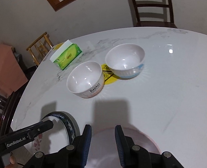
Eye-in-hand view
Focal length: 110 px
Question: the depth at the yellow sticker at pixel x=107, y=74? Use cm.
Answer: 34.8 centimeters

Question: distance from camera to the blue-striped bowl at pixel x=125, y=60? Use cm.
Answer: 33.6 centimeters

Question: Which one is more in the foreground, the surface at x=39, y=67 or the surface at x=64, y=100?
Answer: the surface at x=64, y=100

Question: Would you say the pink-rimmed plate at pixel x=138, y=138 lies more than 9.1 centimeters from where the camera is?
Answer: yes

